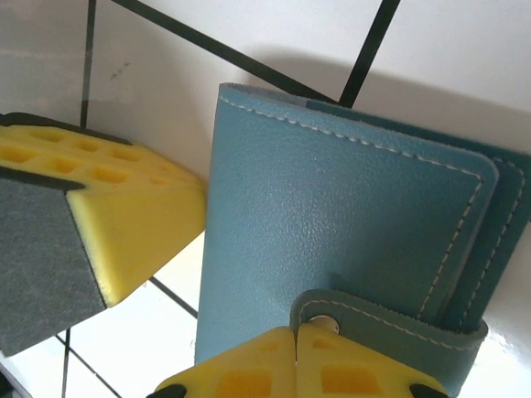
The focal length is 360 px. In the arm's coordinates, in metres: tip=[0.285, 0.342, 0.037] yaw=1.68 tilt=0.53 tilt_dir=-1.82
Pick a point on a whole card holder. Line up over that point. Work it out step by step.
Whole card holder: pixel (343, 209)
Going straight down, the gripper lands at: (333, 301)
Gap right in the image ≈ 0.008 m
Gap up in the image ≈ 0.035 m
Image right, in the arm's axes = (cos(yaw), sin(yaw)) = (cos(1.68), sin(1.68)) = (-0.109, 0.994)
Image up, in the arm's axes = (-sin(yaw), cos(yaw)) = (-0.994, -0.109)
Move = gap right · image right + gap up · image up = 0.008 · (-0.109, 0.994) + 0.035 · (-0.994, -0.109) = (-0.036, 0.004) m
Goal = tip + move = (0.285, 0.342) + (-0.036, 0.004) = (0.249, 0.346) m
Length of the move = √((-0.036)² + 0.004²) = 0.036 m
Lined up before the move (within 0.02 m)? 0.036 ≥ 0.02, so no
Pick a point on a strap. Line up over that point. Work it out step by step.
Strap: pixel (397, 333)
Going straight down, the gripper lands at: (333, 301)
Gap right in the image ≈ 0.023 m
Gap up in the image ≈ 0.007 m (measured in the arm's xy plane; from this camera angle, the point appears below the landing spot)
Image right, in the arm's axes = (cos(yaw), sin(yaw)) = (cos(1.68), sin(1.68)) = (-0.109, 0.994)
Image up, in the arm's axes = (-sin(yaw), cos(yaw)) = (-0.994, -0.109)
Move = gap right · image right + gap up · image up = 0.023 · (-0.109, 0.994) + 0.007 · (-0.994, -0.109) = (-0.009, 0.022) m
Goal = tip + move = (0.285, 0.342) + (-0.009, 0.022) = (0.276, 0.364) m
Length of the move = √((-0.009)² + 0.022²) = 0.024 m
Lined up before the move (within 0.02 m)? 0.024 ≥ 0.02, so no
